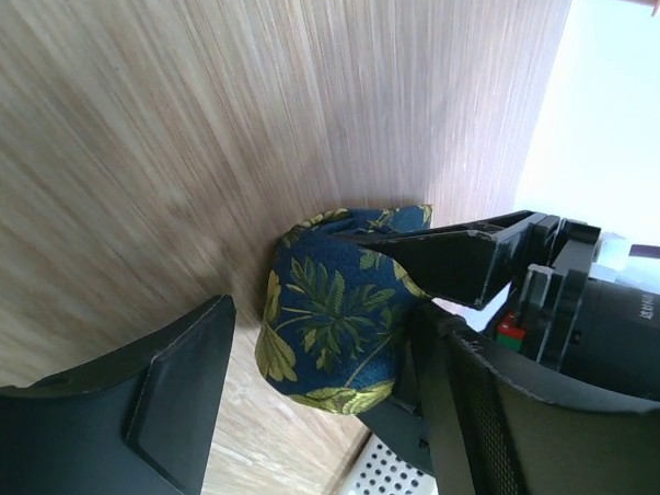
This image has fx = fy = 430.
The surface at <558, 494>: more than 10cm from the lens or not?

No.

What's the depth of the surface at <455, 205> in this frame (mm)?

381mm.

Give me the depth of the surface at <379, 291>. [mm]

128mm.

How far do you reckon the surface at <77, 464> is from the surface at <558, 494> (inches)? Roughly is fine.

3in.

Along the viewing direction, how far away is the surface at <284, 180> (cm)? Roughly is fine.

15cm.

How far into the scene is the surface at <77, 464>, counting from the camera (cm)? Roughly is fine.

6cm.

